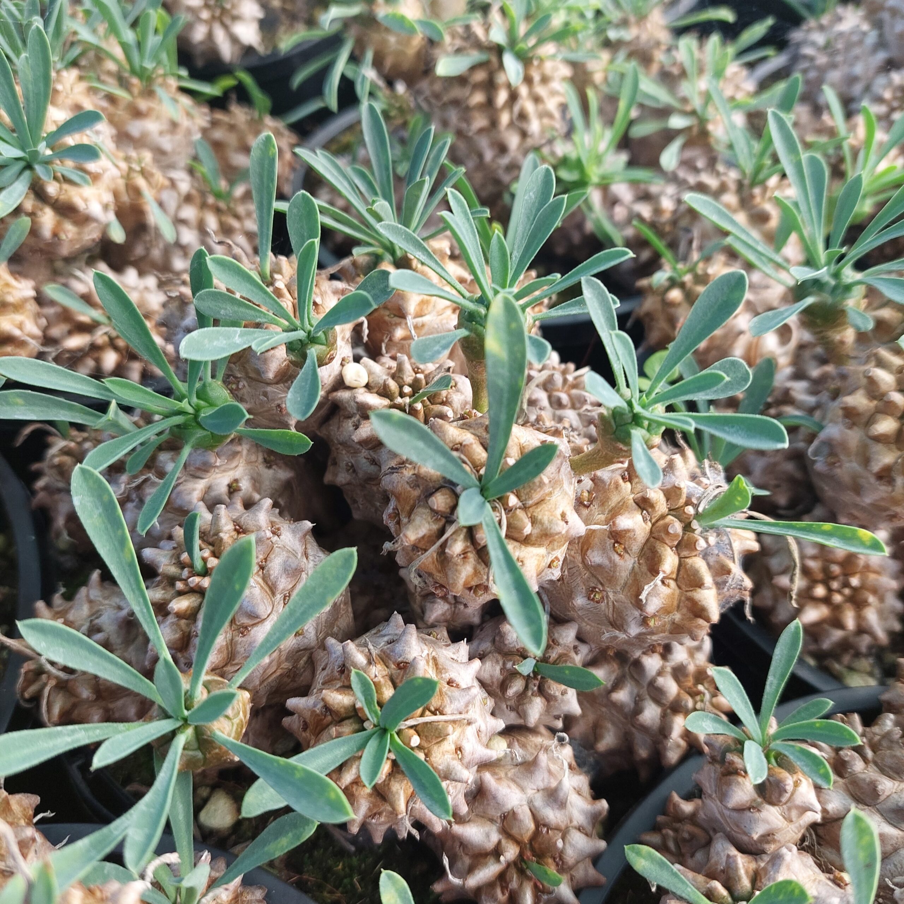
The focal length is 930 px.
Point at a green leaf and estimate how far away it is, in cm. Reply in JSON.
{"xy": [114, 546], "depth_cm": 22.4}
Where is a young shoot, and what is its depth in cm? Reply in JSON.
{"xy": [493, 473], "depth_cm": 21.9}
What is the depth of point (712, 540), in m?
0.27
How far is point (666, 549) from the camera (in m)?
0.26
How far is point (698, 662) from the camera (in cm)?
30.9
